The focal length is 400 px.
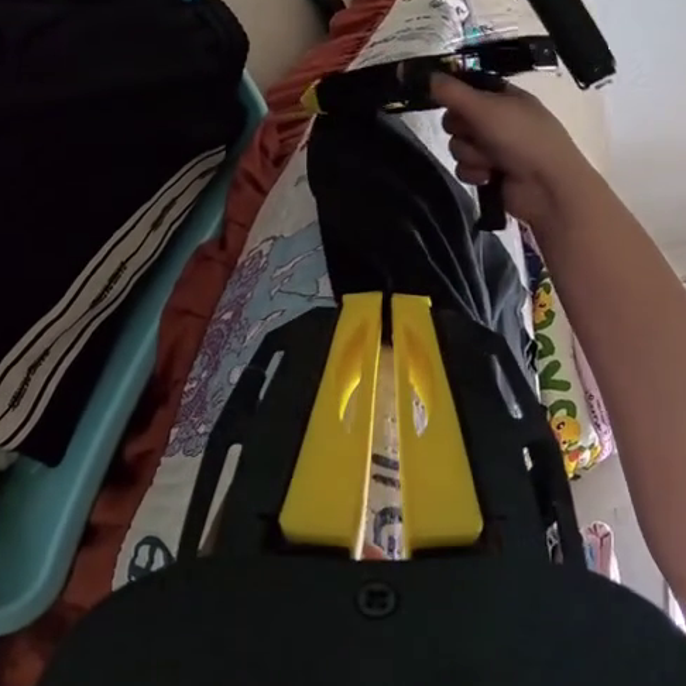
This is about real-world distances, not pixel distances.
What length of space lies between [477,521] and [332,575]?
27mm

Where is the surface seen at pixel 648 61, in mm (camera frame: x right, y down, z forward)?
(1607, -1455, 1328)

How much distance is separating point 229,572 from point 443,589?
0.031m

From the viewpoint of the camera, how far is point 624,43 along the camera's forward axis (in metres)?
1.311

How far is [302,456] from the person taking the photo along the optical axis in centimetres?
7.8

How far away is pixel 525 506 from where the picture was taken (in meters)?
0.064

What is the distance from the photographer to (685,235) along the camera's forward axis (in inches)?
80.35

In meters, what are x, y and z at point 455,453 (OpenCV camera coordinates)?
(0.022, 0.022, 0.076)

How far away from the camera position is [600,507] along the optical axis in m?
1.743

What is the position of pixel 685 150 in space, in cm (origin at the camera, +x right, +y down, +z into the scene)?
(205.1, -110.1, 160.6)

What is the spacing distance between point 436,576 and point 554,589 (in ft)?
0.058

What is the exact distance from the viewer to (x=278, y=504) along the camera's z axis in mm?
70

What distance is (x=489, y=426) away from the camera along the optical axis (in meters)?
0.079

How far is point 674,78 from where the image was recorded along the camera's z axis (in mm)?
1330

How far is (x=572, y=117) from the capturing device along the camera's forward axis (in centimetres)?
167.3
